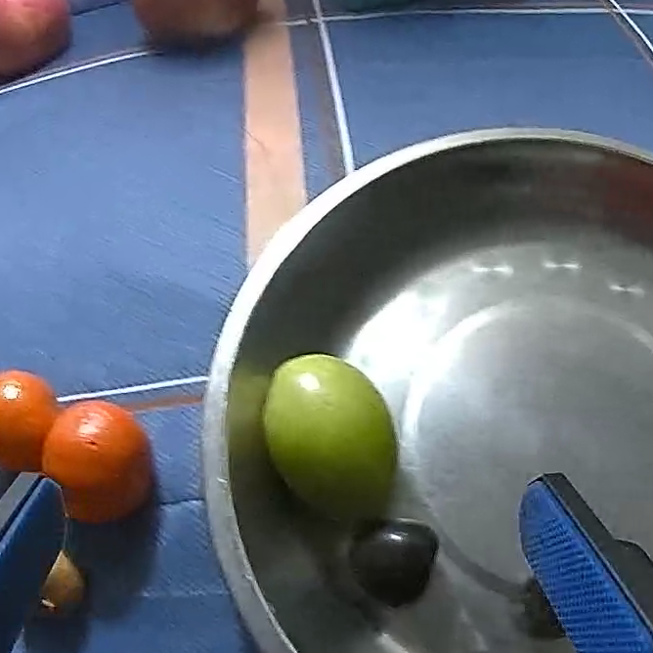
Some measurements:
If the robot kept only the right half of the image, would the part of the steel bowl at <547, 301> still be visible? yes
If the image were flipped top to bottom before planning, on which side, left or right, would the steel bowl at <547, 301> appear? right
